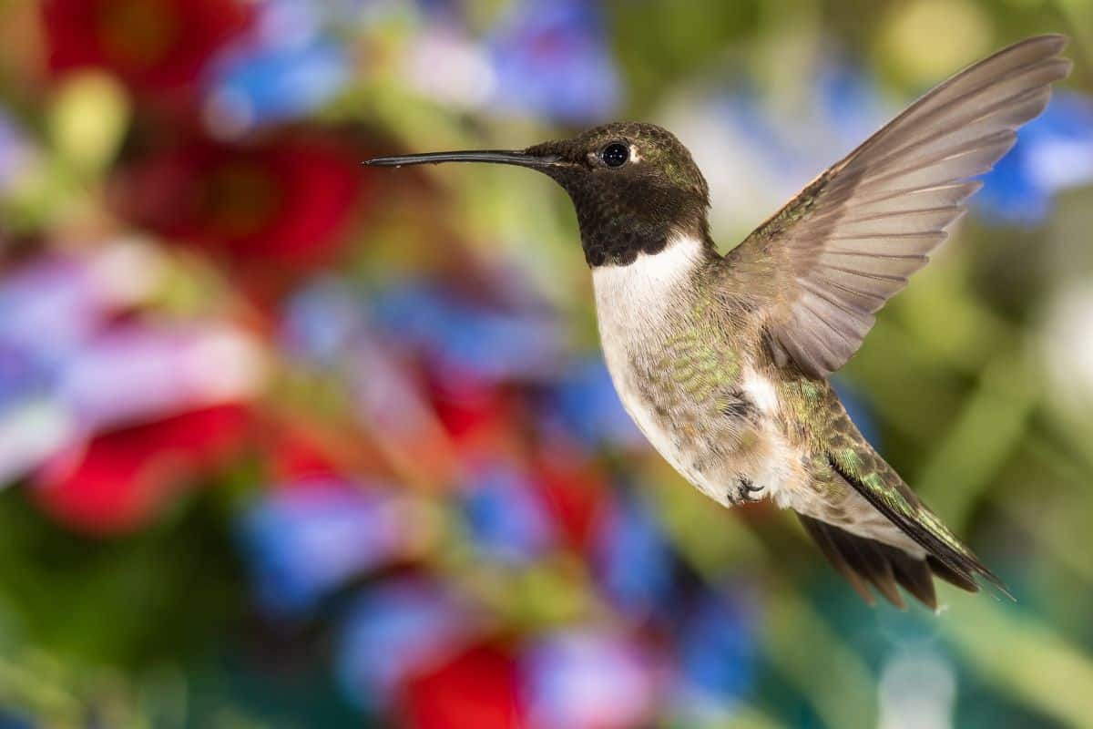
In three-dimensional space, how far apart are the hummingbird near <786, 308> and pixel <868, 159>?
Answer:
2.0 cm
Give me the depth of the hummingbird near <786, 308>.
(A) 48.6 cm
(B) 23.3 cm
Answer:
(B)
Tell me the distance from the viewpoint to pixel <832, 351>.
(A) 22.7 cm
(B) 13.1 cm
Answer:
(A)
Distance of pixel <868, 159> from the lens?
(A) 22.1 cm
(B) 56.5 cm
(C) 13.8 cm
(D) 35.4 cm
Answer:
(A)
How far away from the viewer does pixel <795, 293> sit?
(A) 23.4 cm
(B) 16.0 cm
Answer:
(A)
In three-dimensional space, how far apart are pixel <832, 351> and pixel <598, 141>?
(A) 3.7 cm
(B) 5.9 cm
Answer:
(A)
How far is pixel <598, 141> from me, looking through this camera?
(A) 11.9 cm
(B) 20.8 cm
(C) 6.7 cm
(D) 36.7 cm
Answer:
(B)
